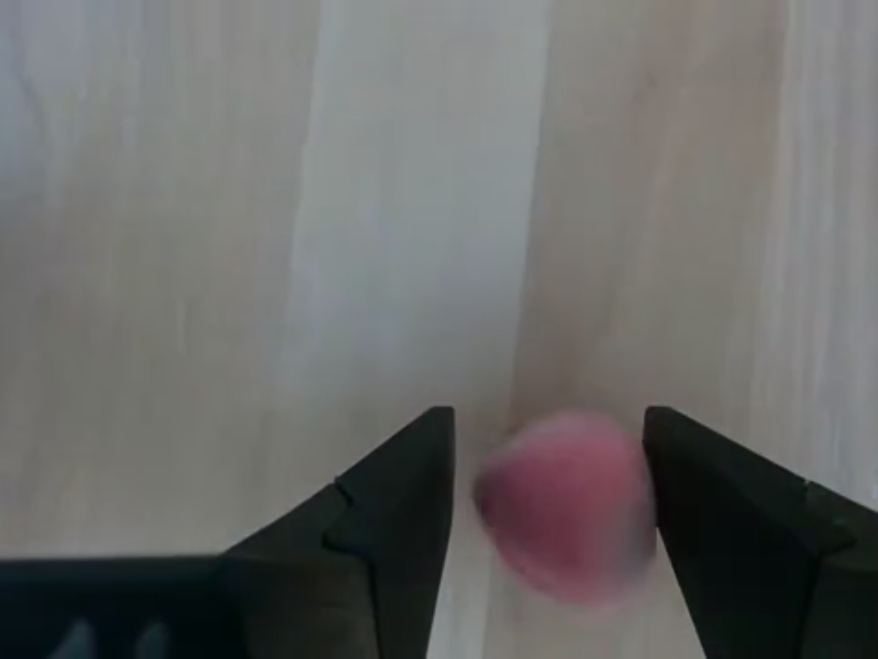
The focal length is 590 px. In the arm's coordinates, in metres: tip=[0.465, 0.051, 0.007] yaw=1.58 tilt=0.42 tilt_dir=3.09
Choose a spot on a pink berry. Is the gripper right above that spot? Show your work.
Pink berry: at (564, 524)
Going straight down, the gripper lands at: (555, 437)
Error right in the picture ≈ 0.000 m
Error up in the picture ≈ -0.013 m
Picture right, in the arm's axes = (cos(yaw), sin(yaw)) = (cos(1.58), sin(1.58)) = (-0.009, 1.000)
Picture up, in the arm's axes = (-sin(yaw), cos(yaw)) = (-1.000, -0.009)
Move = error right × picture right + error up × picture up = 0.000 × (-0.009, 1.000) + (-0.013) × (-1.000, -0.009) = (0.013, 0.000) m
New position = tip + move = (0.465, 0.051) + (0.013, 0.000) = (0.478, 0.051) m
Length of the move = √(0.013² + 0.000²) = 0.013 m
Lined up (within 0.02 m)? 0.013 < 0.02, so yes
